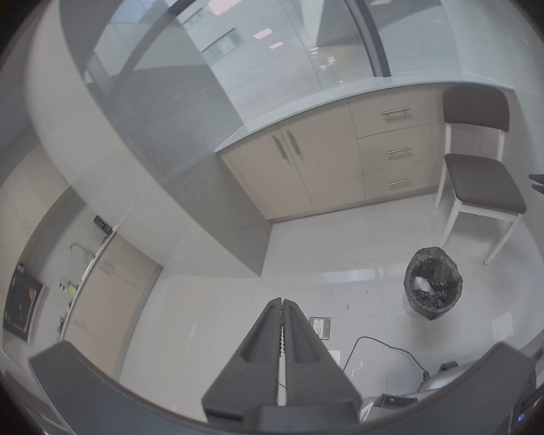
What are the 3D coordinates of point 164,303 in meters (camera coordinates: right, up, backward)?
(-1.135, -0.893, -1.351)

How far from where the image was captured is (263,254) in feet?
3.918

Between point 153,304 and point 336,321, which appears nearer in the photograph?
point 336,321

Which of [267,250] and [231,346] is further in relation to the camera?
[267,250]

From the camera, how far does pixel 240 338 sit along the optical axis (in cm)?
83.0

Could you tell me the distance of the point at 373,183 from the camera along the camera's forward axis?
883 millimetres

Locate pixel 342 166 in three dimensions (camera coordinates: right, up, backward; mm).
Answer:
(411, 303, -850)

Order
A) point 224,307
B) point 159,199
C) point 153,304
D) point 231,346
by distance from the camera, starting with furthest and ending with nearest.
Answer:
point 153,304, point 224,307, point 231,346, point 159,199

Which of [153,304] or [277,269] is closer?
[277,269]

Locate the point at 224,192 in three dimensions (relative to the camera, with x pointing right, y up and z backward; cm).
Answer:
(-28.5, 15.3, -92.9)

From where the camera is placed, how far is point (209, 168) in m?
0.836

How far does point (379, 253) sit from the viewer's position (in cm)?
81.0

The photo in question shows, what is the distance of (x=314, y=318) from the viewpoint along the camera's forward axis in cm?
74.4

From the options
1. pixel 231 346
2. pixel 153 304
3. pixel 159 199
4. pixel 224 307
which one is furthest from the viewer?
pixel 153 304

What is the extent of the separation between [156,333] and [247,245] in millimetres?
1356

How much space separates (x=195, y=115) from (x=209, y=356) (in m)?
1.525

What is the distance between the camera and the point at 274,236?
131.7 cm

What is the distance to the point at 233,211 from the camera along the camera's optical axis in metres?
0.974

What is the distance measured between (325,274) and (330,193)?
525 millimetres

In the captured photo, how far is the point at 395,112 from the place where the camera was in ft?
1.807

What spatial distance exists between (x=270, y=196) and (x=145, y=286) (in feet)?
6.206

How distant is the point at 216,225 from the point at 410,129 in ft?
3.799

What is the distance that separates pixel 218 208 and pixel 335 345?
94.0 cm
